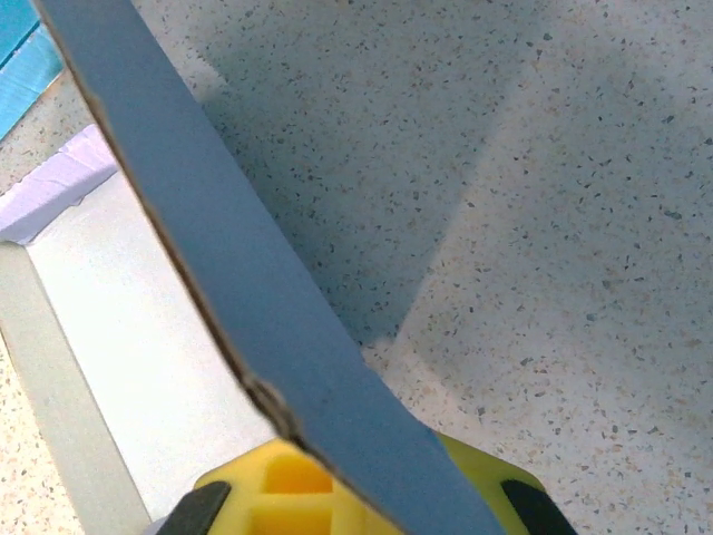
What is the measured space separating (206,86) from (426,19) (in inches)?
5.25

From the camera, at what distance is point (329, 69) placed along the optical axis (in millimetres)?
246

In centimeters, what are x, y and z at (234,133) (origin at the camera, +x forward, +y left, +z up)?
(25.3, 7.2, 8.1)

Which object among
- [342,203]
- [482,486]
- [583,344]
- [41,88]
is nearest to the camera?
[482,486]

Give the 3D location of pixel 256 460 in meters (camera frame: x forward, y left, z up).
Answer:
(0.069, 0.016, -0.030)

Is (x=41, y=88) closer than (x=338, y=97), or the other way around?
(x=338, y=97)

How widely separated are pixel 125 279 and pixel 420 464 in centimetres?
23.6

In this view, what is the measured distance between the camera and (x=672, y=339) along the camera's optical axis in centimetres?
19.6

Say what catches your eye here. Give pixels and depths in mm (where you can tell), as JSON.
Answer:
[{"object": "tray floor", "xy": [123, 334], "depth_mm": 251}, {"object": "panel", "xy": [223, 279]}]

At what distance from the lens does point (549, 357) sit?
8.07 inches

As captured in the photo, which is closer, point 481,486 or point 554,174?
point 481,486

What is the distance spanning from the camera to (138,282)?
0.252 metres

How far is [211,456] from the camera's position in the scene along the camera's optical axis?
0.757 ft

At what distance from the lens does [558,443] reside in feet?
0.656

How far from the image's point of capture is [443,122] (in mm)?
229

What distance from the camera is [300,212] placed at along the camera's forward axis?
239 mm

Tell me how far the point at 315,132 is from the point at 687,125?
0.184 meters

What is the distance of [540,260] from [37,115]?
0.324 m
